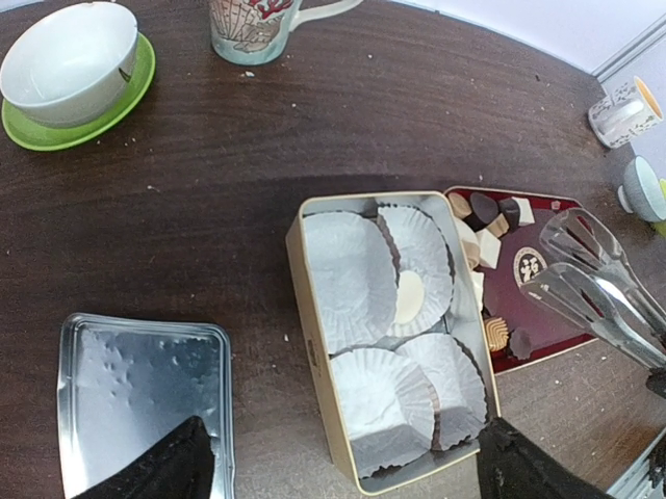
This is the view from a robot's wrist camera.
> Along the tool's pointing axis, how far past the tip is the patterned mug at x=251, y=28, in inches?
around 9.4 inches
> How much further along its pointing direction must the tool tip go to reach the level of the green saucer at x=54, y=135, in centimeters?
around 16.1 centimeters
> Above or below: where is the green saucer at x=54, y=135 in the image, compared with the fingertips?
above
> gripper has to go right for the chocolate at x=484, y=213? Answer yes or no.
yes
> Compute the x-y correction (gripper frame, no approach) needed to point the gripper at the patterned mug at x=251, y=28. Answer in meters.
left 0.080 meters and up 0.164 meters
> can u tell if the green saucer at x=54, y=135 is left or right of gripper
left
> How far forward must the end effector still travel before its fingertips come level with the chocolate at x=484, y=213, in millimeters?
around 227 millimeters
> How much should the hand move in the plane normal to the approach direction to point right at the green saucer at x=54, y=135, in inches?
left 9.2 inches and up 3.7 inches
